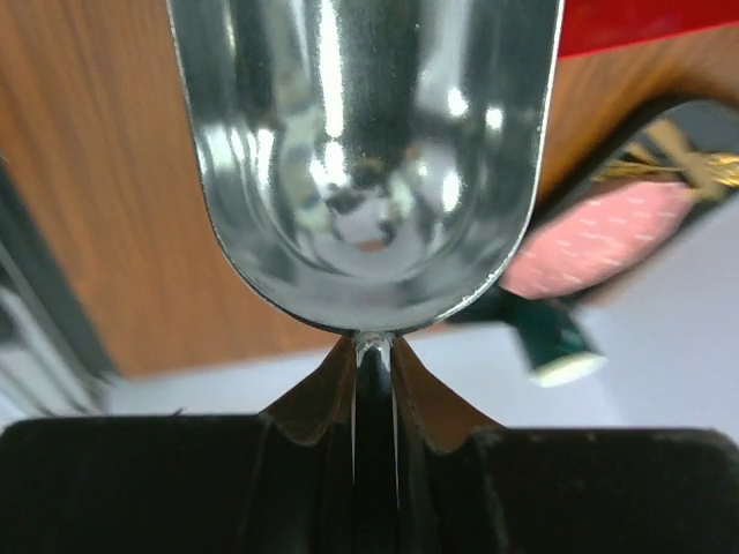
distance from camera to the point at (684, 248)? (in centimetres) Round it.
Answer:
62 cm
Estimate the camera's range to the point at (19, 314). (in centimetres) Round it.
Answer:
35 cm
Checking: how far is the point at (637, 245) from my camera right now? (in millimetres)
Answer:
530 mm
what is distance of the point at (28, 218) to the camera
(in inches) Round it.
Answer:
11 in
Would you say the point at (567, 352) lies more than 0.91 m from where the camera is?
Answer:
No
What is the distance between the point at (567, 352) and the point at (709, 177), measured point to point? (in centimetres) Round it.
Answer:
23 cm
